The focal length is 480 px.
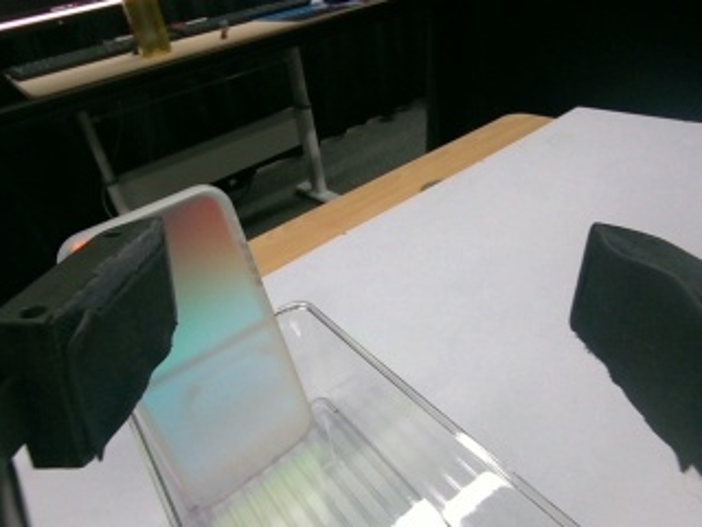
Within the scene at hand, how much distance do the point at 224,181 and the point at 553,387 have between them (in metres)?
2.014

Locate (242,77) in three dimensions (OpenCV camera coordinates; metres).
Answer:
(-0.430, -0.734, 1.871)

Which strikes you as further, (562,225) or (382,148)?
(382,148)

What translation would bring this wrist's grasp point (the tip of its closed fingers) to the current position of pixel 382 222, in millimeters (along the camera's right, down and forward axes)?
(28, -34, 347)

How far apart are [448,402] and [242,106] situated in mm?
1862

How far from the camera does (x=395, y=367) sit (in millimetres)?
302

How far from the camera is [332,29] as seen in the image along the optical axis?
3.942 ft

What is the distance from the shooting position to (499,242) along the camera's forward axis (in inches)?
15.72

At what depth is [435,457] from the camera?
0.248 meters

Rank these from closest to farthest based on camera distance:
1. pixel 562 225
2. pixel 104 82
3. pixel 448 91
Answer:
1. pixel 562 225
2. pixel 104 82
3. pixel 448 91

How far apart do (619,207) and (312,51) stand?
2.053m

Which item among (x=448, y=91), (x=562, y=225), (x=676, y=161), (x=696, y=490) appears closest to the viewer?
(x=696, y=490)

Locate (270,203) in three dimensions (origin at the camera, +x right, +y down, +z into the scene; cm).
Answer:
(-34.0, -25.6, 201.5)

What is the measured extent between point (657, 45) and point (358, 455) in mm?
1019

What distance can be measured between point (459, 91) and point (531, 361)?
1.317m

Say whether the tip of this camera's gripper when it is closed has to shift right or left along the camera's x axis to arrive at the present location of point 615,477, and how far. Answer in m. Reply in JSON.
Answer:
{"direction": "right", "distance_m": 0.123}

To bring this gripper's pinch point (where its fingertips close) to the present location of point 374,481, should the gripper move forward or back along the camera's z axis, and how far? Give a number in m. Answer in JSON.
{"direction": "forward", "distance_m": 0.133}

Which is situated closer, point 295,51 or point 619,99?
point 619,99

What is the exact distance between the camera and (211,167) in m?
1.743

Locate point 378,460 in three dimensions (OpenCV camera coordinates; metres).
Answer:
(0.014, 0.103, 0.251)

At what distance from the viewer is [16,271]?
4.816 feet

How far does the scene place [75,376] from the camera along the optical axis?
0.216 ft

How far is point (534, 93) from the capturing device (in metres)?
1.238

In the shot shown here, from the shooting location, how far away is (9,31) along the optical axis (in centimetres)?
120.0

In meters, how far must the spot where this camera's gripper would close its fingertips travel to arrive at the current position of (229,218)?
0.118

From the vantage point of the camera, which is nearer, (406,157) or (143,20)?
(143,20)

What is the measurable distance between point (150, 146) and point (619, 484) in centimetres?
185.3
